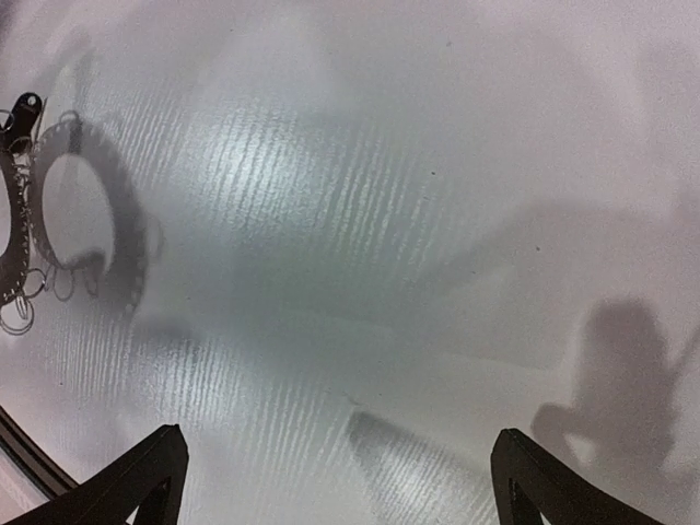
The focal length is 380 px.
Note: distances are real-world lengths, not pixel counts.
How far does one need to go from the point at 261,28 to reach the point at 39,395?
0.967 ft

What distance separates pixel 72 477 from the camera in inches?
8.16

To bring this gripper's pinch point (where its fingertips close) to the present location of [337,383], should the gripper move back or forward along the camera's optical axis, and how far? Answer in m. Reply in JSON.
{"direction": "forward", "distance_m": 0.065}

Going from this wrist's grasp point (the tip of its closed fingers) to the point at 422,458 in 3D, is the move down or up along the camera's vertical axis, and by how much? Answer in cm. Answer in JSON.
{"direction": "down", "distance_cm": 3.6}

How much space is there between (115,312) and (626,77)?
29.3cm

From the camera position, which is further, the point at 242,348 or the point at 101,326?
the point at 101,326

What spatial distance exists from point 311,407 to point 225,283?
6.9 cm

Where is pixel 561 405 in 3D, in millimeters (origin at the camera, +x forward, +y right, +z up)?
(137, 97, -62)

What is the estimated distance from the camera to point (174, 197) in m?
0.175

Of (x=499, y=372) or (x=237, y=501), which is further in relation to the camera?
(x=237, y=501)

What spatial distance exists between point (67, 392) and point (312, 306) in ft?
0.638

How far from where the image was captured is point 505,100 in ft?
0.457

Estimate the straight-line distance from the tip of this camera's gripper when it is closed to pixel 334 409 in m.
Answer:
0.067

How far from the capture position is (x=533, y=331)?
0.140 metres

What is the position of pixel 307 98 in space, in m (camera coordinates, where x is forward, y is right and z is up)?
(0.158, -0.015, 0.075)

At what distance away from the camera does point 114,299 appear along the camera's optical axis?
0.186 metres

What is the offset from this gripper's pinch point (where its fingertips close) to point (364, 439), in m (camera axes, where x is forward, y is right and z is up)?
(0.063, 0.011, -0.027)

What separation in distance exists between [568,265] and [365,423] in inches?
4.36

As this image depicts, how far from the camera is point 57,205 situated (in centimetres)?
19.7

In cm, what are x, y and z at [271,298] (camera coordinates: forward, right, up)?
(16.4, -3.0, -1.5)

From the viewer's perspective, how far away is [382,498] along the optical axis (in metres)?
0.155

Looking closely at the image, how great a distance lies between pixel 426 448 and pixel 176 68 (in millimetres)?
231

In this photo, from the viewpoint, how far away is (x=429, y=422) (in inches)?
5.91

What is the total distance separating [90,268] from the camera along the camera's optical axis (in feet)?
0.624
